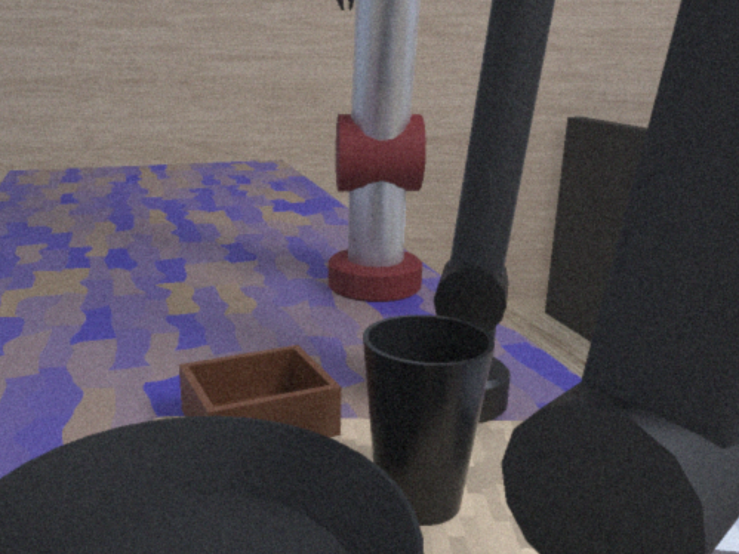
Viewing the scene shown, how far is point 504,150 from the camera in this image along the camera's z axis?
0.512 m

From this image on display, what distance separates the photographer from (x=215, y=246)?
101.9 centimetres

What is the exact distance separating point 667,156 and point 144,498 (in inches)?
14.27

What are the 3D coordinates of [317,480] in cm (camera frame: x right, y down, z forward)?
(-3.2, 12.4, 44.5)

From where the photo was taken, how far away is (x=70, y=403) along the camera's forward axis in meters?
0.573

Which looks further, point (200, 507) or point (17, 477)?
point (200, 507)

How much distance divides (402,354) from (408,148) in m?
0.362

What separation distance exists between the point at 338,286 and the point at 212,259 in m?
0.216

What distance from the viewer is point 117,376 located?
622mm

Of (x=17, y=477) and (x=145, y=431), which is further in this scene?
(x=145, y=431)

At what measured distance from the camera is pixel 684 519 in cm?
23.0

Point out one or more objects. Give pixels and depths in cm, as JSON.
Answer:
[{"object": "tray", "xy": [261, 382], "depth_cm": 58.9}, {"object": "cup", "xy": [425, 406], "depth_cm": 41.1}]

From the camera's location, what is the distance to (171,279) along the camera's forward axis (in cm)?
87.8

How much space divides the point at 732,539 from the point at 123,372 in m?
0.470

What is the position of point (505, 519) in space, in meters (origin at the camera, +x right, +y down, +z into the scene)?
(0.083, 0.148, 0.456)

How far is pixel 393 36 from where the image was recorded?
0.726 meters

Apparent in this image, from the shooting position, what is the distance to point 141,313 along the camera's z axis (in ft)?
2.519
